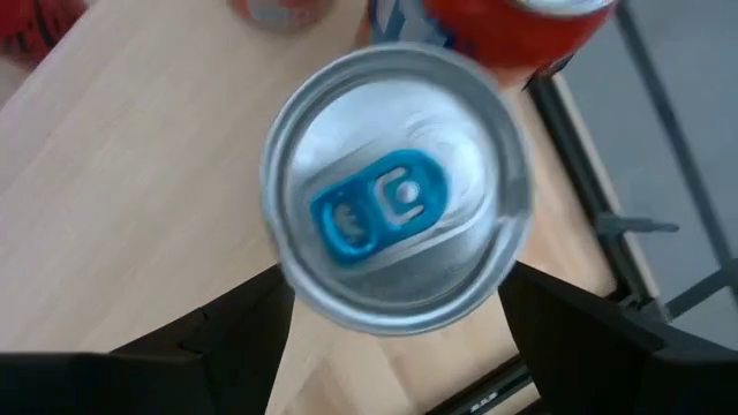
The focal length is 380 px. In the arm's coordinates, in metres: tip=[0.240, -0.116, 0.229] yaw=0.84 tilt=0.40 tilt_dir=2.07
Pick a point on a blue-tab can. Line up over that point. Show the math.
Blue-tab can: at (398, 206)
Where the gripper would land: (401, 273)
Offset right in the image ~ -0.008 m
Offset up in the image ~ 0.018 m
Image right, in the arm's axes = (cos(yaw), sin(yaw)) = (cos(0.84), sin(0.84)) = (0.667, 0.745)
Image up, in the arm's axes = (-sin(yaw), cos(yaw)) = (-0.745, 0.667)
Move = offset right * image right + offset up * image up = -0.008 * (0.667, 0.745) + 0.018 * (-0.745, 0.667) = (-0.019, 0.006) m
New position = tip + move = (0.240, -0.116) + (-0.019, 0.006) = (0.221, -0.110) m
Distance to move = sqrt((-0.019)**2 + 0.006**2) = 0.01992 m
Lined up before moving (within 0.02 m)? 0.01992 < 0.02, so yes
